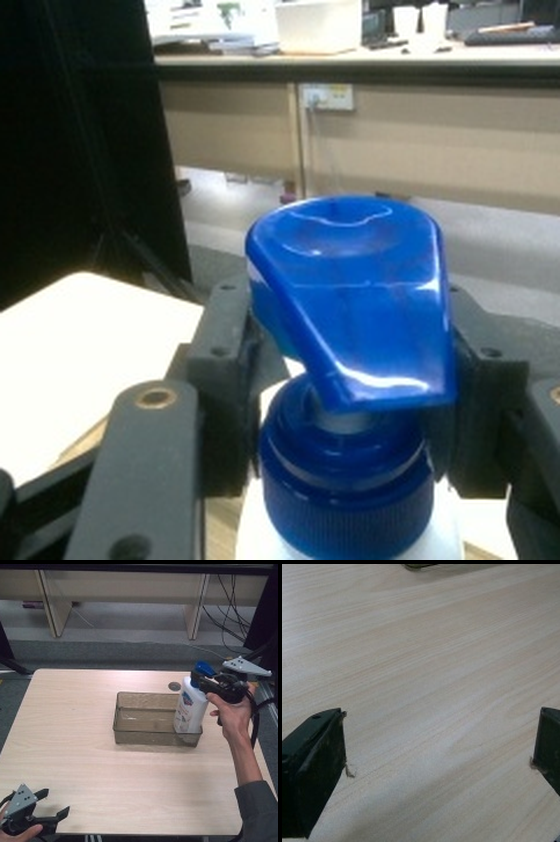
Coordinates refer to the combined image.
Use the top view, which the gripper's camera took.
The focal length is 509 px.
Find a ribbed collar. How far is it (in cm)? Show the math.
Pixel: (349, 465)
Edges: (260, 467), (430, 467)
Apparent size = 430 - 260 = 170 px
Actual size ≈ 2.6 cm
Depth = focal length · actual size / apparent size = 509 · 2.6 / 170 = 7.8 cm
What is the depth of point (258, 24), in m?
1.891
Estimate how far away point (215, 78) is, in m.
1.206
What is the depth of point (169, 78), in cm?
126.6
